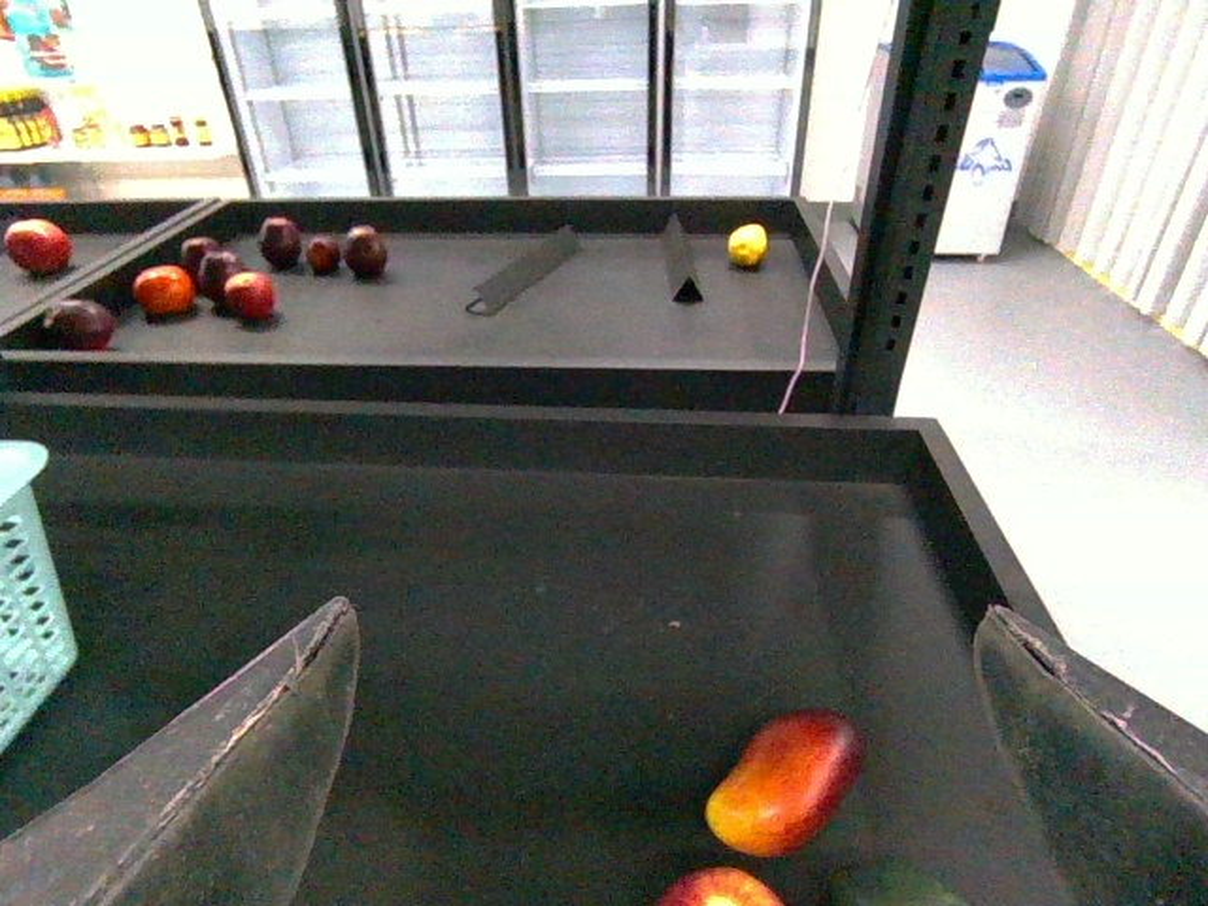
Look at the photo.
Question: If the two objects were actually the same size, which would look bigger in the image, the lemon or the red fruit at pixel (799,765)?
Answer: the red fruit

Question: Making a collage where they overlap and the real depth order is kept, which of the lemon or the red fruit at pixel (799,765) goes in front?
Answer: the red fruit

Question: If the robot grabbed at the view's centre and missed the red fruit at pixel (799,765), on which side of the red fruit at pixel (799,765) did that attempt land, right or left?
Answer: left

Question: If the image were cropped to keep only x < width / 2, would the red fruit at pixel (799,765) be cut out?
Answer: yes

